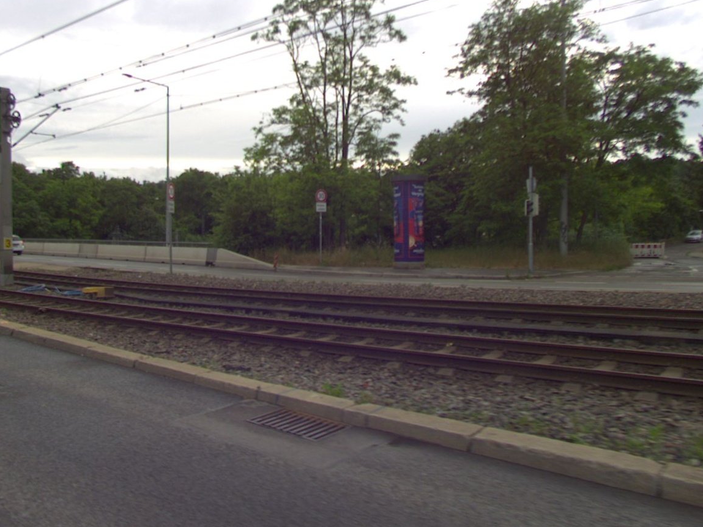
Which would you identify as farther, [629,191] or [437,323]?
[629,191]

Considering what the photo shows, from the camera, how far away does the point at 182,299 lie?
14556 mm

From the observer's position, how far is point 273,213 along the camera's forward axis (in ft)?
119

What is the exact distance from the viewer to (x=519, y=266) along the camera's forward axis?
30.7 m

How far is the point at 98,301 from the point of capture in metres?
13.9

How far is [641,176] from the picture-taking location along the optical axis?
112 ft

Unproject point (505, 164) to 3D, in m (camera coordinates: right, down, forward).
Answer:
(7.42, -4.73, 30.61)

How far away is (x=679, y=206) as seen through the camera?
264 ft

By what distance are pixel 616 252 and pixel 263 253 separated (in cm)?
1871

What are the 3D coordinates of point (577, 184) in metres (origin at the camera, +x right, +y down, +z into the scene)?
(11.70, -4.07, 33.42)

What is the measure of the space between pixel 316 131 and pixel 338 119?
4.60 metres

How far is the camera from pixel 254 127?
32.1 meters

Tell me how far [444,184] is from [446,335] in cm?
3159

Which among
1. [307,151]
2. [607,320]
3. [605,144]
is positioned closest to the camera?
[607,320]

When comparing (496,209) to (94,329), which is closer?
(94,329)

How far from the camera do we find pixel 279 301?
13.7 metres

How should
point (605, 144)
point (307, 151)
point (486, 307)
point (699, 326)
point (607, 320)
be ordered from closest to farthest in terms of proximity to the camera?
1. point (699, 326)
2. point (607, 320)
3. point (486, 307)
4. point (307, 151)
5. point (605, 144)

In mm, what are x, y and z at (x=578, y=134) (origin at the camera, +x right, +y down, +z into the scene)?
(10003, -5600, 28290)

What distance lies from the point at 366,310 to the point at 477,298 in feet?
9.24

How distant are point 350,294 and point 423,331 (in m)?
5.54

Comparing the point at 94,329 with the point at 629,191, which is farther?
the point at 629,191

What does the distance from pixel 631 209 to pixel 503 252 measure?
11890mm

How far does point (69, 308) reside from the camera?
1384 centimetres
